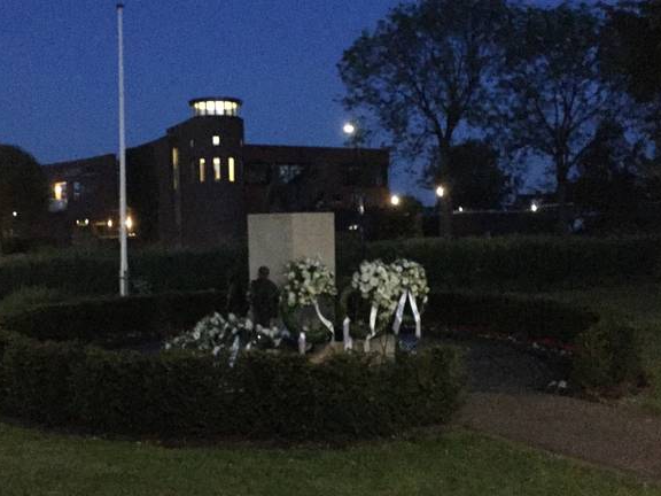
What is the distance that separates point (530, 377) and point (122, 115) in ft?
48.6

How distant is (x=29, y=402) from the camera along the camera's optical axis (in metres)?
9.49

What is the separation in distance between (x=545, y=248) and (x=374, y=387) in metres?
22.9

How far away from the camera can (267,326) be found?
1243 cm

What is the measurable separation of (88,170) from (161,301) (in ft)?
178

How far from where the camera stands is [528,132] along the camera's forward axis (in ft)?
153

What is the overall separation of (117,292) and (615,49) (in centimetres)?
1535

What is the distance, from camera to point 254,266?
13.3m

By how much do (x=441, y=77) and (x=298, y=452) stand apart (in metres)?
38.9

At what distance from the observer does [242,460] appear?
25.4 feet

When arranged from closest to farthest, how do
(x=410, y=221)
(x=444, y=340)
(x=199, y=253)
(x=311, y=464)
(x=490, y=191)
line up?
(x=311, y=464) < (x=444, y=340) < (x=199, y=253) < (x=410, y=221) < (x=490, y=191)

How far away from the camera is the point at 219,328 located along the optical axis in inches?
475

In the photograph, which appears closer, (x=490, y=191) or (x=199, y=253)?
(x=199, y=253)

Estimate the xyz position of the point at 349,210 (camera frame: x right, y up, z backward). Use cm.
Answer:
(128, 254, -6029)

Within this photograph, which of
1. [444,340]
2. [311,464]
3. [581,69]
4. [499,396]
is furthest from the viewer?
[581,69]

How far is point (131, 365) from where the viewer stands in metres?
8.72

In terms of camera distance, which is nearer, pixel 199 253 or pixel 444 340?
pixel 444 340

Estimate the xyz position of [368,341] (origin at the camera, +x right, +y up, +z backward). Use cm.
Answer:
(52, -128, -1214)

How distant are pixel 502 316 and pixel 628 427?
8264 mm

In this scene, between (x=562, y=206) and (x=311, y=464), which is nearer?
(x=311, y=464)

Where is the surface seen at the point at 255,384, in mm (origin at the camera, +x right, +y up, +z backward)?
(-723, -1307, -8475)

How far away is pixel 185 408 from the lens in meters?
8.59

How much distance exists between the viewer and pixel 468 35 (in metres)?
44.4
